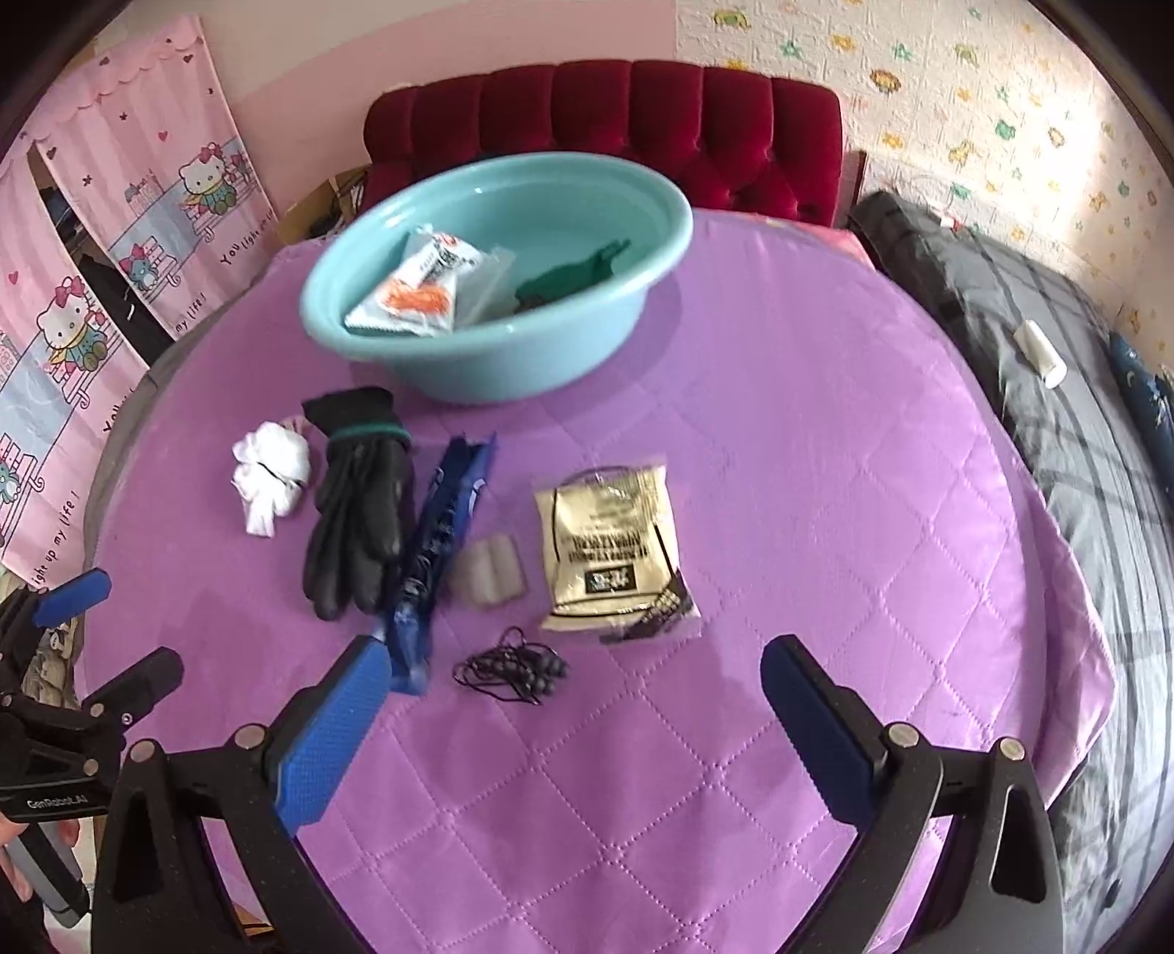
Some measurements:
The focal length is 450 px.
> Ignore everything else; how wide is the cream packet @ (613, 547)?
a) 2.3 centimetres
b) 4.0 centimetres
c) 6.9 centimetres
c
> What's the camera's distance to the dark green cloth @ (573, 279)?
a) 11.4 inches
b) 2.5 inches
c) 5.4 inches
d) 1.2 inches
a
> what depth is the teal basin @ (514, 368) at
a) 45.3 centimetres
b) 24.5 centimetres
b
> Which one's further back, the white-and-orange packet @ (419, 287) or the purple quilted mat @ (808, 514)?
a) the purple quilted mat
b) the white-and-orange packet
b
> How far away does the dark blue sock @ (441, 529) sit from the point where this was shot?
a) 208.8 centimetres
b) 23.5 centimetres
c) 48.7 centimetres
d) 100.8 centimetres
b
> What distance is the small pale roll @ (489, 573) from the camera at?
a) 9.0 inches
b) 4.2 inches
a
